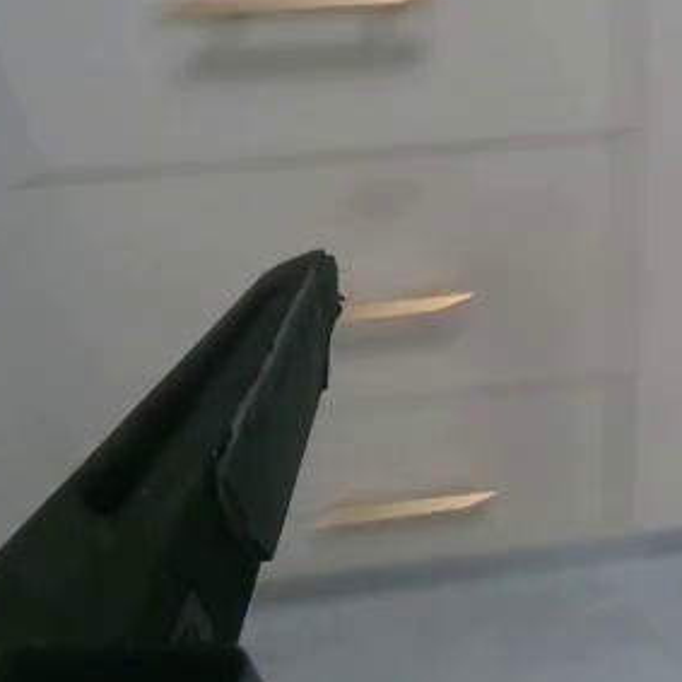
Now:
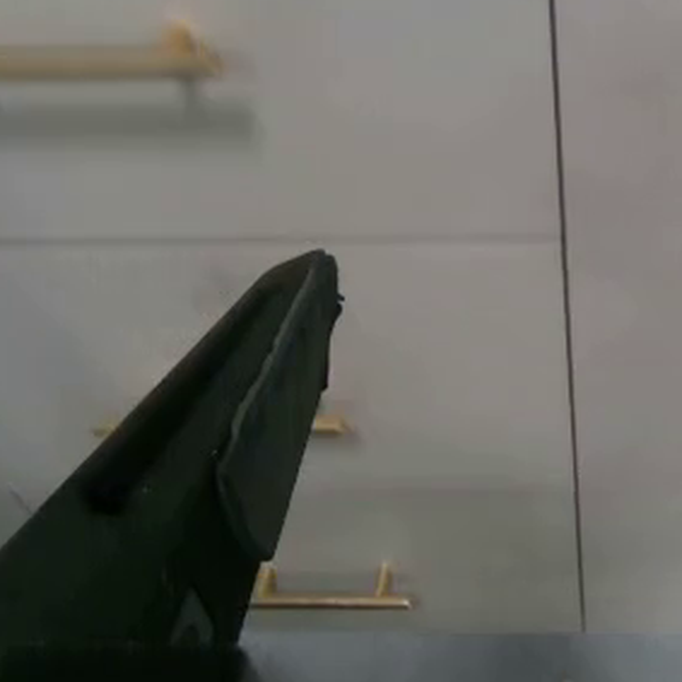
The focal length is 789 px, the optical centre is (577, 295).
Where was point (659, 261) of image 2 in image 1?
out of view
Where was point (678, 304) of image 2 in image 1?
out of view
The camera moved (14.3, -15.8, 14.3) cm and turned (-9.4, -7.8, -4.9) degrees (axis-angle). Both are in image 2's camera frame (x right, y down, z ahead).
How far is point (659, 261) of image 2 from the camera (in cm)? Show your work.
Same point in image 1: out of view, so can't triangulate
Estimated depth ≈ 38.0 cm
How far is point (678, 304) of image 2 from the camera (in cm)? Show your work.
Same point in image 1: out of view, so can't triangulate
Estimated depth ≈ 40.3 cm
